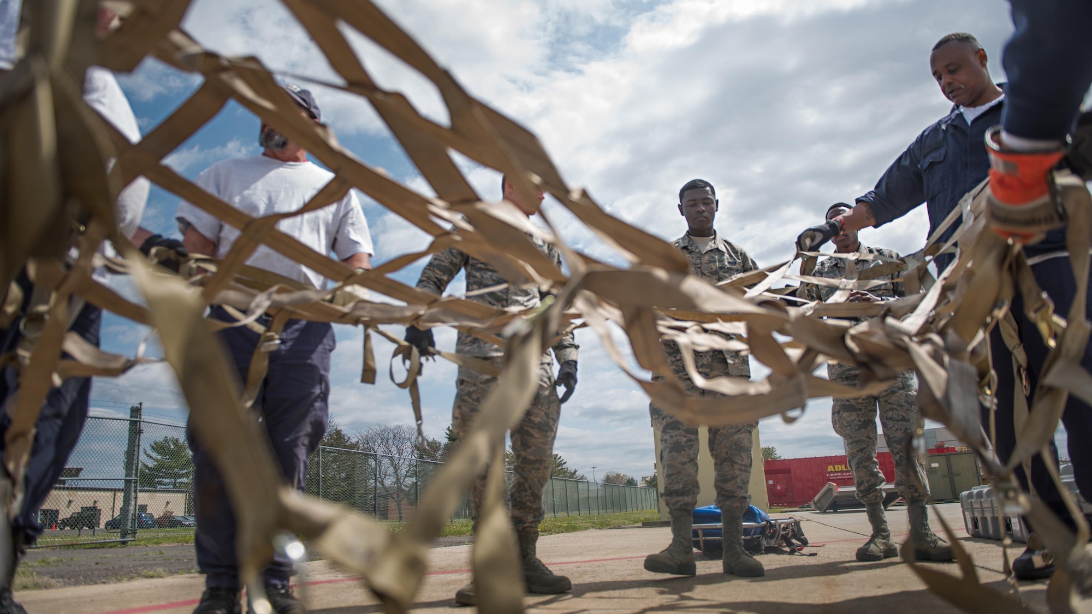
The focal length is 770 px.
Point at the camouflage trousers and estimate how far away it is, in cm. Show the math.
Pixel: (523, 442)
Endpoints: (494, 359), (534, 528)
Size in pixels = √((534 − 494)² + (528 − 359)²) = 174 px
Real size ≈ 73.5 cm
Depth = focal length × real size / size in pixels = 770 × 73.5 / 174 = 325.3 cm
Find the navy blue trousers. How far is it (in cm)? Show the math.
Pixel: (283, 427)
Endpoints: (211, 586), (304, 322)
Size in pixels = √((304 − 211)² + (586 − 322)²) = 280 px
Real size ≈ 89.7 cm
Depth = focal length × real size / size in pixels = 770 × 89.7 / 280 = 246.7 cm
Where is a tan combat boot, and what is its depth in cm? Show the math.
Pixel: (736, 547)
Endpoints: (725, 509), (747, 577)
Size in pixels = √((747 − 725)² + (577 − 509)²) = 71 px
Real size ≈ 32.9 cm
Depth = focal length × real size / size in pixels = 770 × 32.9 / 71 = 356.8 cm
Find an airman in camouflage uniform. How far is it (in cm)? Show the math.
Pixel: (481, 383)
Endpoints: (504, 180), (537, 590)
Size in pixels = √((537 − 504)² + (590 − 180)²) = 411 px
Real size ≈ 175.7 cm
Depth = focal length × real size / size in pixels = 770 × 175.7 / 411 = 329.2 cm
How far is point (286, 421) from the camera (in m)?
2.455
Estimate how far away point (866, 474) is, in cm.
439.3
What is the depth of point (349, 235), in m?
2.775
